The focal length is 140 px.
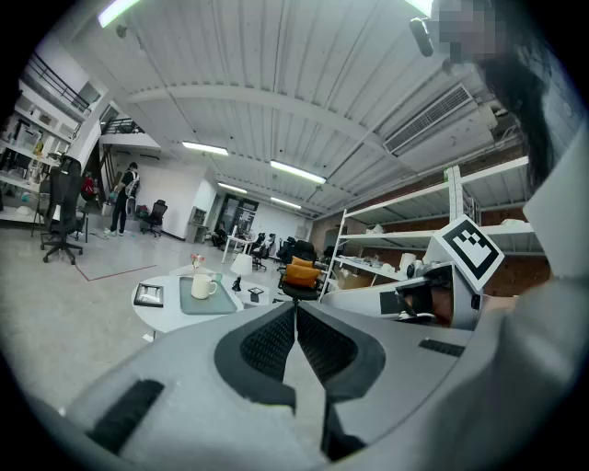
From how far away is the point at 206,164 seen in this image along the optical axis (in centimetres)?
396.7

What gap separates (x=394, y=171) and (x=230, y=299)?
3.133m

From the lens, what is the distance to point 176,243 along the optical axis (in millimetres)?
3396

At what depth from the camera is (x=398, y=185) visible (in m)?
2.053

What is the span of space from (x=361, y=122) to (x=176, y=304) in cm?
253.3

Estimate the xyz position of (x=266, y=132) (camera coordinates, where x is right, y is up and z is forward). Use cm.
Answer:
(-51.9, 188.2, 224.2)

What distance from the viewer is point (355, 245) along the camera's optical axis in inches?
113.91

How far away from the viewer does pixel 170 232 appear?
3.794 m

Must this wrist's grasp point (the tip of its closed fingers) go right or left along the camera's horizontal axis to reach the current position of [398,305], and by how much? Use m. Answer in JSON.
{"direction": "right", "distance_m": 0.073}

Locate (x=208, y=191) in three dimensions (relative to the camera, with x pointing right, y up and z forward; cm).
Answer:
(-322.1, 156.5, 462.9)

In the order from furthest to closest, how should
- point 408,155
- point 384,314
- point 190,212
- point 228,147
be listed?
point 190,212
point 228,147
point 408,155
point 384,314

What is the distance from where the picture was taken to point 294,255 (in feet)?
7.290

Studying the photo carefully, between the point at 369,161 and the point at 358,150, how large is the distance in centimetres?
34.4

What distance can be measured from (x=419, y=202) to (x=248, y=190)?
5.143m

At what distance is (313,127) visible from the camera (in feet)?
6.165

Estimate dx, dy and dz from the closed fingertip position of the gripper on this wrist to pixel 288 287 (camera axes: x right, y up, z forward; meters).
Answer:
(-0.088, -0.705, 1.754)

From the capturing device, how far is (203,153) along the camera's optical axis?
2905 millimetres

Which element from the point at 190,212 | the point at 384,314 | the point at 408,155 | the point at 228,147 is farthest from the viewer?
the point at 190,212

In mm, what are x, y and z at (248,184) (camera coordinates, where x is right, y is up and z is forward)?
(-1745, 1891, 5056)

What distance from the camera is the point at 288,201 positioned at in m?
5.169

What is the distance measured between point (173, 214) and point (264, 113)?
170.75 inches

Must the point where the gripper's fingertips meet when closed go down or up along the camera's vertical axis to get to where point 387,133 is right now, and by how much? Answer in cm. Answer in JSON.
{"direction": "up", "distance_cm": 147.0}

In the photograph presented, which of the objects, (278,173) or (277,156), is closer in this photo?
(277,156)

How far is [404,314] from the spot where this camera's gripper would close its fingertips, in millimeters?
83

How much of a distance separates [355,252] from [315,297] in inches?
61.75

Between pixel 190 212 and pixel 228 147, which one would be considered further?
pixel 190 212

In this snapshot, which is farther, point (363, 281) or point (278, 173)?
point (278, 173)
